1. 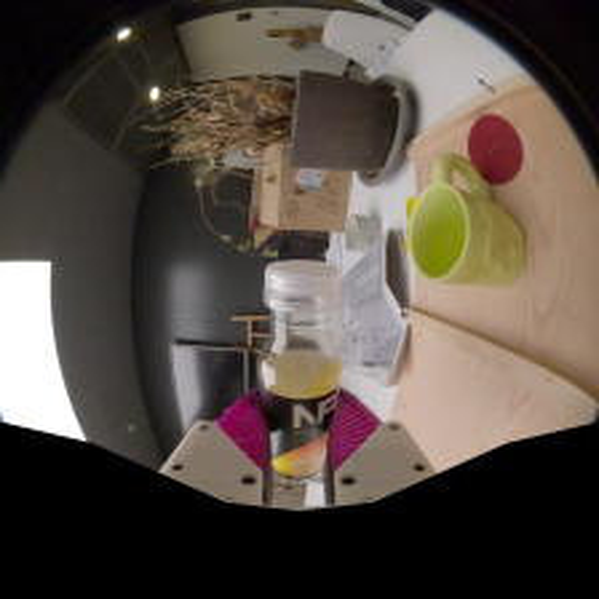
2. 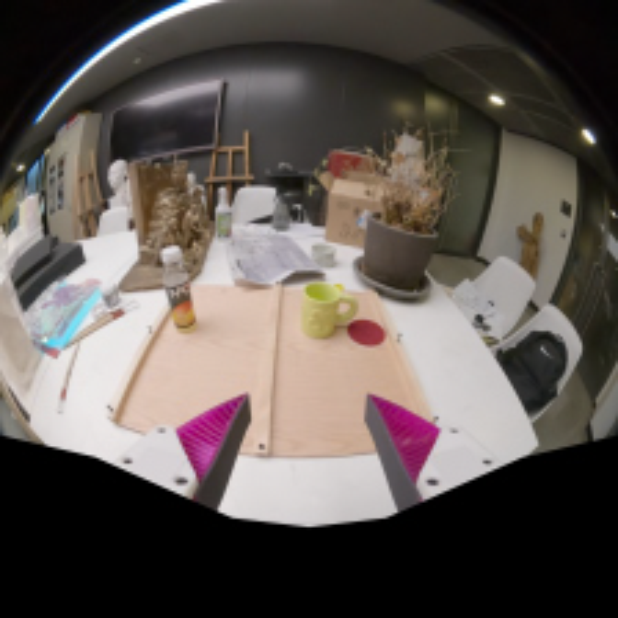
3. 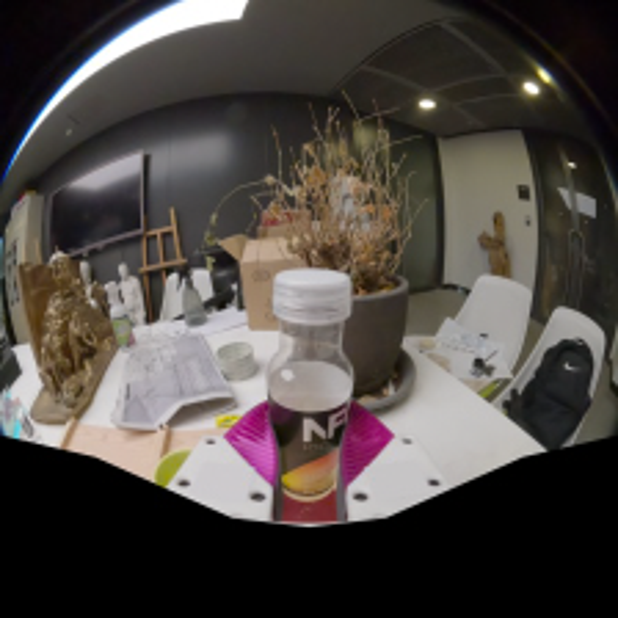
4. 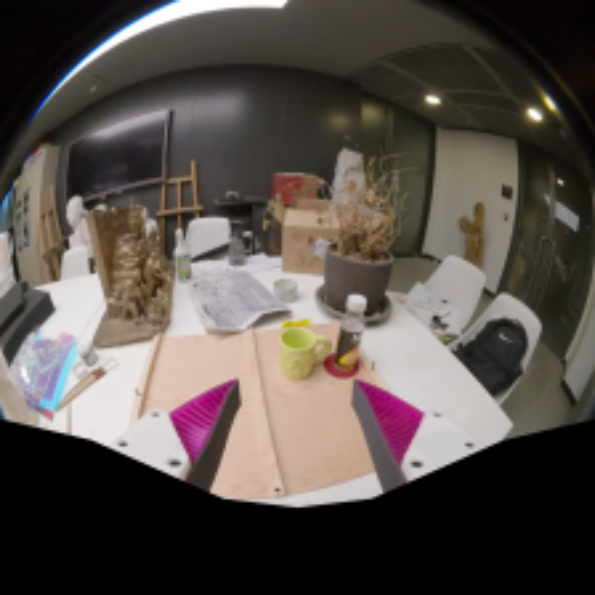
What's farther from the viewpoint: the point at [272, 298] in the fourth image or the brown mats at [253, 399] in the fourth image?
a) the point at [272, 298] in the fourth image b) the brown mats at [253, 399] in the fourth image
a
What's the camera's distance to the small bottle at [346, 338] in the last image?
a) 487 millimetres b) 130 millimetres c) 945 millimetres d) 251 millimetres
a
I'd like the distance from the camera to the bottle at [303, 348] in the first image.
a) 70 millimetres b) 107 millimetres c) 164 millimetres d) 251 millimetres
b
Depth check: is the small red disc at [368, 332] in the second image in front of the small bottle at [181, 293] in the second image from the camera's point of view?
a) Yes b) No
b
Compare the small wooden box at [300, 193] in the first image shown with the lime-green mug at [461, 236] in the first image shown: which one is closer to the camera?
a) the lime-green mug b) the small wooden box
a
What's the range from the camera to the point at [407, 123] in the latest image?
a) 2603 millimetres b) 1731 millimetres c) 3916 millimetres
a
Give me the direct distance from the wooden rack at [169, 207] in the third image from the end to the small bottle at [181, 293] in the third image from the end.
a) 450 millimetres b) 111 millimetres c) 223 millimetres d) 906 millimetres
a
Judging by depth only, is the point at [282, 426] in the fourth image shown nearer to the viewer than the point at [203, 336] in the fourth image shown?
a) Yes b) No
a
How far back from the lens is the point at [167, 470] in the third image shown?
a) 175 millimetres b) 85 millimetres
a
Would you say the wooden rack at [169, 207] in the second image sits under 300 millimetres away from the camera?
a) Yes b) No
b
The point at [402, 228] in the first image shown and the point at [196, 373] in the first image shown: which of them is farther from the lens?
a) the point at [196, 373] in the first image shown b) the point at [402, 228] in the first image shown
a
